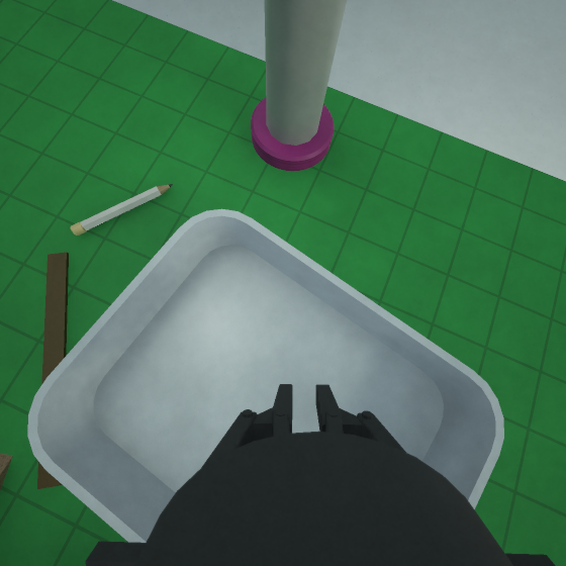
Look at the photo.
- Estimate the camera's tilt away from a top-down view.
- 14 degrees.
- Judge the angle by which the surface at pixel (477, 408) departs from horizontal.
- 90 degrees.
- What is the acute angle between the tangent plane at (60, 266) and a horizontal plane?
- 0 degrees.
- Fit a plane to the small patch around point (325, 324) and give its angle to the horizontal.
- 0 degrees.
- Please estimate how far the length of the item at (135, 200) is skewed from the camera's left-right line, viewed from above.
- 31 degrees.
